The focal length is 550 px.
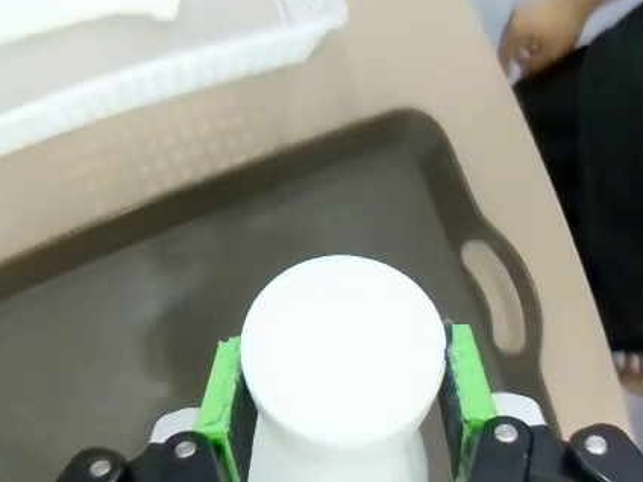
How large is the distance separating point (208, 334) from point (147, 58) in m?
0.189

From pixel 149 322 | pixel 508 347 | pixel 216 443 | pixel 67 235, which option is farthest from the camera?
pixel 508 347

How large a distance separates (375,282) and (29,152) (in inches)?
11.38

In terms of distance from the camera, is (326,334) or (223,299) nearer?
(326,334)

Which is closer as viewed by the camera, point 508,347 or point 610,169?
point 508,347

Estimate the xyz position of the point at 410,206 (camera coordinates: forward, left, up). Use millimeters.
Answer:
(372, -61, 23)

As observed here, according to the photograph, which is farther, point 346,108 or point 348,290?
point 346,108

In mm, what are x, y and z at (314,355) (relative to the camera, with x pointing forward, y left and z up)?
(125, 2, -26)

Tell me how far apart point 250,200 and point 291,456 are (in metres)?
0.241

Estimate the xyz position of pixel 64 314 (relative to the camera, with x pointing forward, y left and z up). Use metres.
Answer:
(0.319, 0.162, -0.046)

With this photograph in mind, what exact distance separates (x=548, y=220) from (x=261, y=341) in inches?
13.08

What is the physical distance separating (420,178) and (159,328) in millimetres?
201

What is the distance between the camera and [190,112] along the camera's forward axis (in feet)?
1.149

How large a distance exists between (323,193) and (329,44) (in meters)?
0.110

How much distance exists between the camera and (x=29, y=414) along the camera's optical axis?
30.7 centimetres

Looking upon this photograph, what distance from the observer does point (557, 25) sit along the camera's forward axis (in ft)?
1.732

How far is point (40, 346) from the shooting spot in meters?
0.314

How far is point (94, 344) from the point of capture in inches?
12.65

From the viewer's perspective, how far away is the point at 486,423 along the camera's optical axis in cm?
10.2

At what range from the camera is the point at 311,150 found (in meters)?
0.341

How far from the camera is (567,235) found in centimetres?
40.1

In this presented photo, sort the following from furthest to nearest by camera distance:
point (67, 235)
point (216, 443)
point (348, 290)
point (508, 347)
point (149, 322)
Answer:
point (508, 347) > point (149, 322) > point (67, 235) > point (348, 290) > point (216, 443)

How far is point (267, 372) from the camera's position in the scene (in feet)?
0.402
